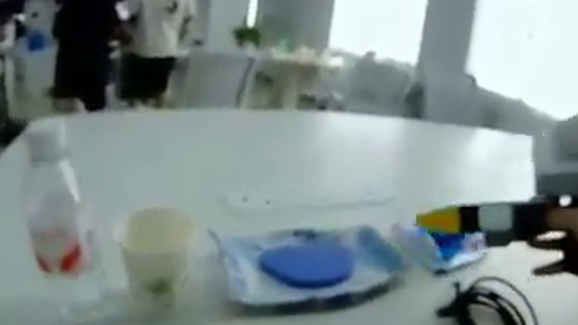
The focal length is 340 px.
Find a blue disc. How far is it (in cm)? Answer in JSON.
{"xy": [306, 265], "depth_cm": 36.3}
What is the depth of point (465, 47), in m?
2.351
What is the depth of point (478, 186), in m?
0.689
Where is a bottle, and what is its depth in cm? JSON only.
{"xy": [60, 222], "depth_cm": 21.6}
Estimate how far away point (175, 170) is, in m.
0.570
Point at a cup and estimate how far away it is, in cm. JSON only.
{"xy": [154, 238], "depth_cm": 30.1}
